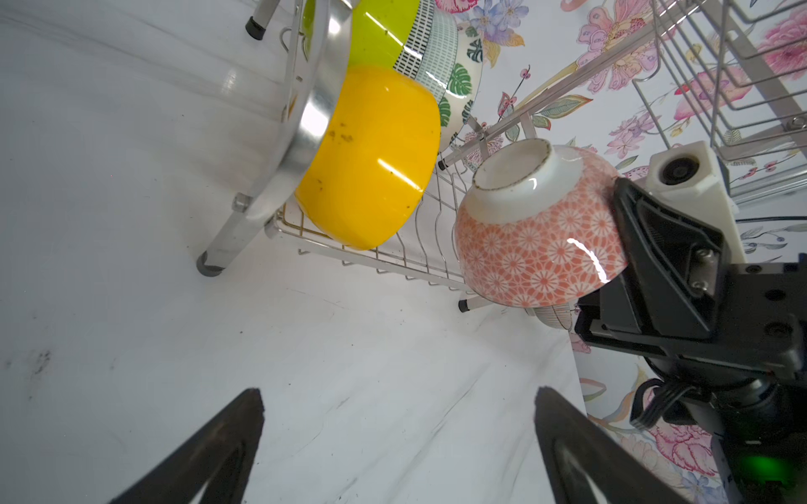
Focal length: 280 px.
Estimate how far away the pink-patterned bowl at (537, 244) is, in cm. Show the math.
Real size ≈ 9.5 cm
Edge pixels: (529, 138), (545, 307)
Apparent size = √((545 - 529)² + (307 - 138)²) = 170 px
Distance from the camera = focal length × real size / apparent size = 280 × 9.5 / 170 = 15.6 cm
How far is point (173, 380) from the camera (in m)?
0.160
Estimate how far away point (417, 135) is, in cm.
14.9
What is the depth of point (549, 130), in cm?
57.5
